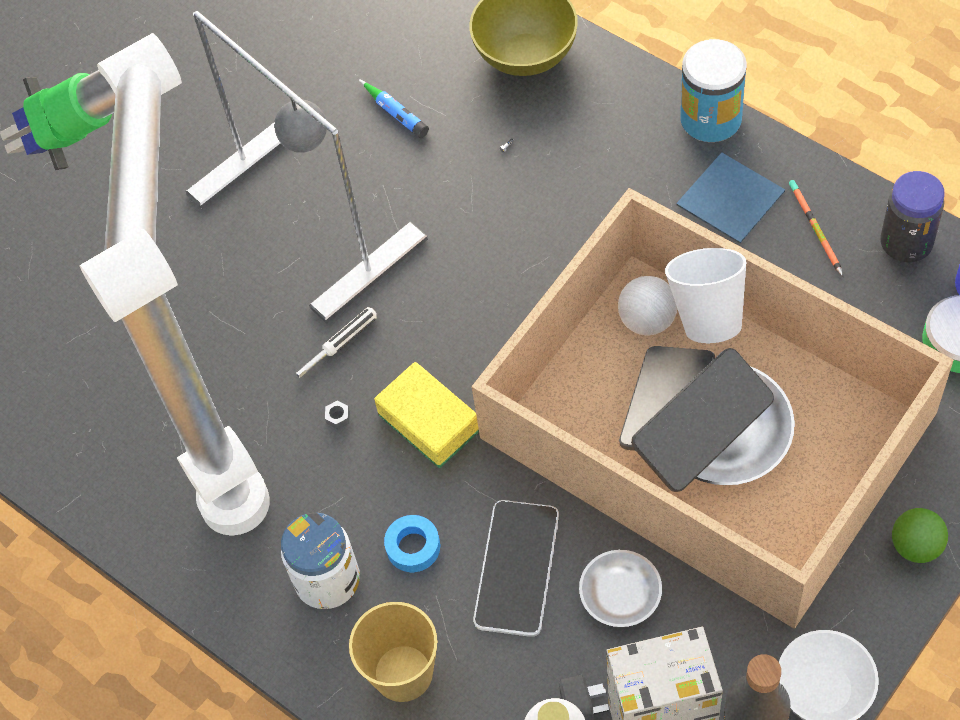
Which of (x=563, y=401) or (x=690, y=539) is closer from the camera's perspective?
(x=690, y=539)

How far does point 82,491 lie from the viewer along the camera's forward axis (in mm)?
1976

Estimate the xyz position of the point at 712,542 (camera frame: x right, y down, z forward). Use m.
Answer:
(0.234, 0.184, 1.791)

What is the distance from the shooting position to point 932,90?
3163mm

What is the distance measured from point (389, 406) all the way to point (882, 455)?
53.2 centimetres

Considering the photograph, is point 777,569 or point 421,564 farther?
point 421,564

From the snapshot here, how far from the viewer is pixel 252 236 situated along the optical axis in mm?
2127

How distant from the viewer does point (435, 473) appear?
195.4cm

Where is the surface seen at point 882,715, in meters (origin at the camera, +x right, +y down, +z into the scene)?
(0.592, 0.523, 2.618)

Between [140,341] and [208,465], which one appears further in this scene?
[208,465]

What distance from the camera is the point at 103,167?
219.4cm

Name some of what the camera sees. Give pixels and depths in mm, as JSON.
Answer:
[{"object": "cup", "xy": [709, 292], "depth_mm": 1868}, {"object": "nut", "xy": [334, 409], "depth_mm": 1996}]

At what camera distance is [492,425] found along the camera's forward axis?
191.7 cm

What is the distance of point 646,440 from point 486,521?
0.682 feet

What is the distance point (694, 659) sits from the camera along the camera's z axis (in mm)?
1658

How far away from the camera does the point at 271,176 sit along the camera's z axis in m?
2.17

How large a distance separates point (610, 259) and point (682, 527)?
0.35m

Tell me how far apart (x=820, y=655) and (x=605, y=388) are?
0.38 meters
